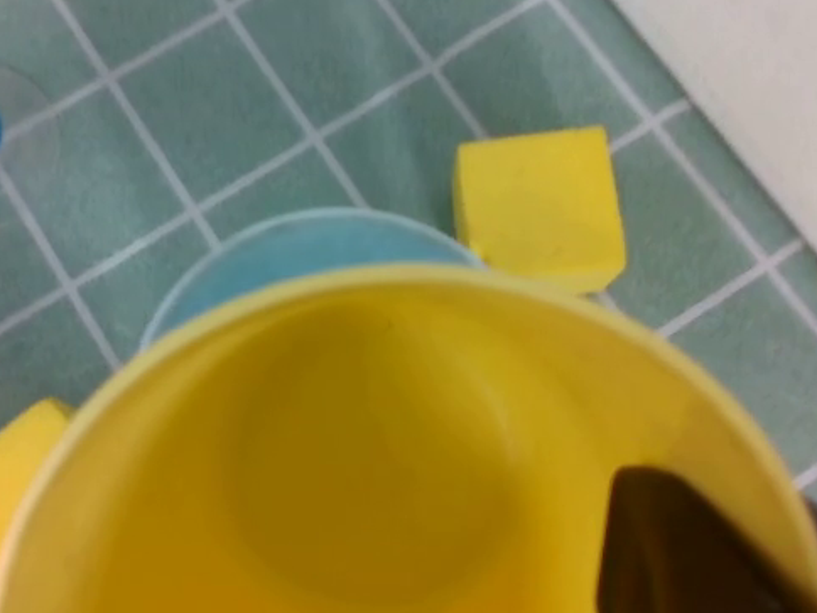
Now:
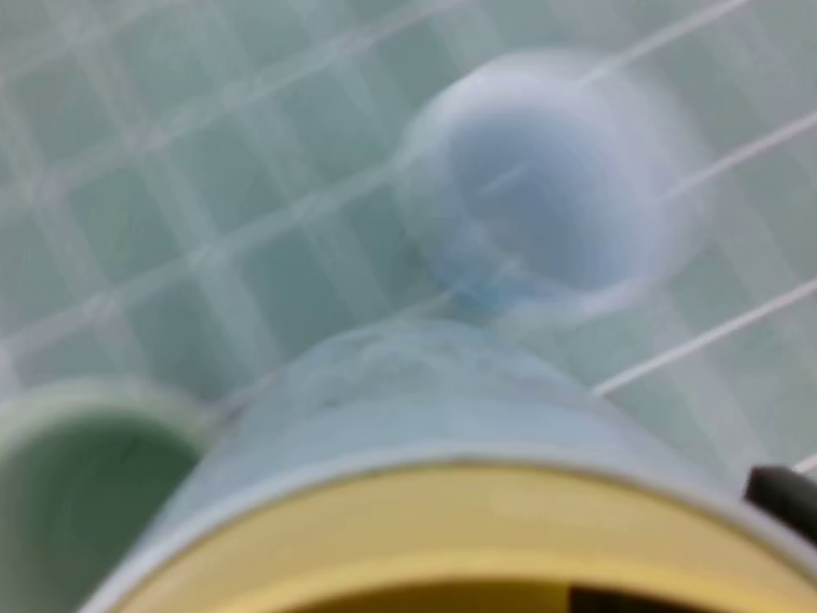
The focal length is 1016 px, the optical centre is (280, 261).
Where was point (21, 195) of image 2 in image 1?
out of view
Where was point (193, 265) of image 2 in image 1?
out of view
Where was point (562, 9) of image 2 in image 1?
out of view
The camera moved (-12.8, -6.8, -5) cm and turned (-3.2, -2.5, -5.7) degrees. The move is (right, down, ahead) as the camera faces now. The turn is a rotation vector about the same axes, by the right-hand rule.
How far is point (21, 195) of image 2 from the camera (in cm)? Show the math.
In image 1: out of view, so can't triangulate
Depth by eye: about 36.6 cm
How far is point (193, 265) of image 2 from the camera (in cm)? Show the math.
In image 1: out of view, so can't triangulate
Depth by eye: about 36.0 cm
